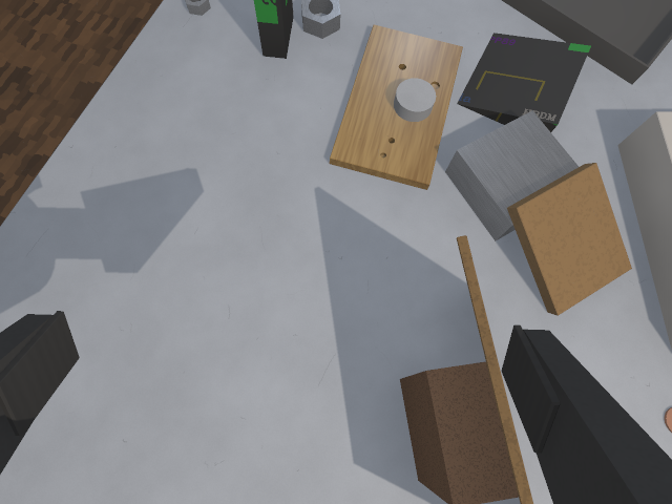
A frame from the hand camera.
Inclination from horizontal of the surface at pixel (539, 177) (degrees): 0°
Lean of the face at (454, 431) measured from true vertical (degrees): 90°
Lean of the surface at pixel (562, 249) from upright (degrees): 62°
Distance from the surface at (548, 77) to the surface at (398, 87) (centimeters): 12 centimetres
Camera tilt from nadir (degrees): 19°
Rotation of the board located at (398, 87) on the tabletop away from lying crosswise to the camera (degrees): 74°
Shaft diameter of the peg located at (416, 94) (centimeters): 3 centimetres
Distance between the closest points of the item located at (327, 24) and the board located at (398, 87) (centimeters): 3 centimetres
